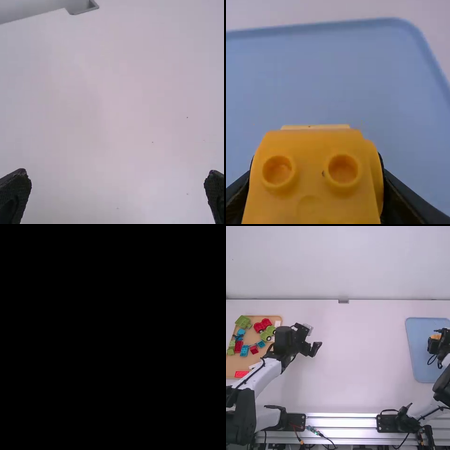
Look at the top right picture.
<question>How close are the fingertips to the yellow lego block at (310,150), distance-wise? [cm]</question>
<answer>2.7cm</answer>
